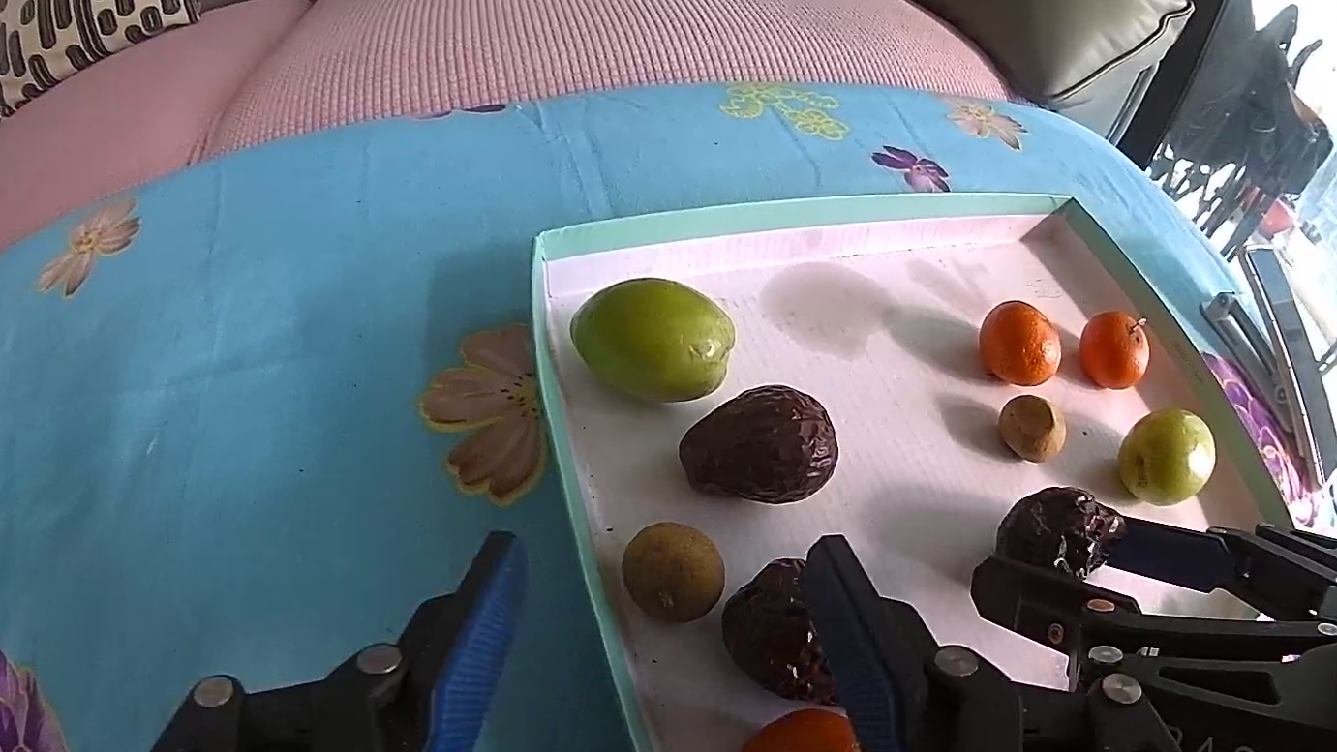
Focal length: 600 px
> will need to grip the small brown round fruit located at (671, 573), how wide is it
(Unit: centimetres)
2.7
> Do you think the small brown round fruit located at (671, 573) or the blue flowered cloth is closer to the camera?
small brown round fruit
> Compute the depth of the pink sofa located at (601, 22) in camera coordinates. (Unit: centimetres)
38.7
> Between the wrinkled dark fruit located at (774, 639) and the blue flowered cloth located at (214, 382), what's the distance (centimetres)?
21.9
